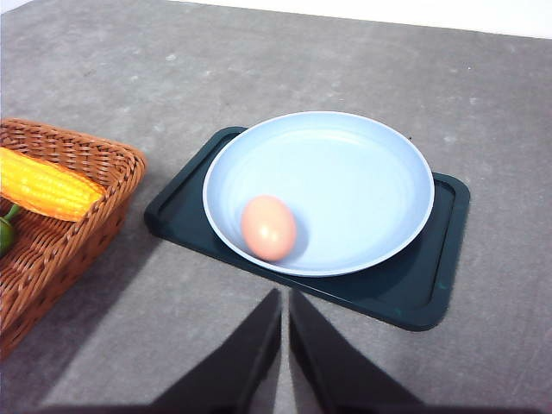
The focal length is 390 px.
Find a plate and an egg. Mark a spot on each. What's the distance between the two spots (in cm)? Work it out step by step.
Plate: at (354, 181), depth: about 36.5 cm
Egg: at (269, 228), depth: about 29.2 cm
Gap across the image: about 8.6 cm
Depth gap = 36.5 - 29.2 = 7.3 cm
Straight-line distance = sqrt(gap across the image^2 + depth gap^2) = sqrt(8.6^2 + 7.3^2) = 11.3 cm
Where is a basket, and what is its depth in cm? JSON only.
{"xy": [53, 252], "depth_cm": 26.2}
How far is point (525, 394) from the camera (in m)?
0.242
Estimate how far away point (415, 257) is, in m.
0.310
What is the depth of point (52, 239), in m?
0.334
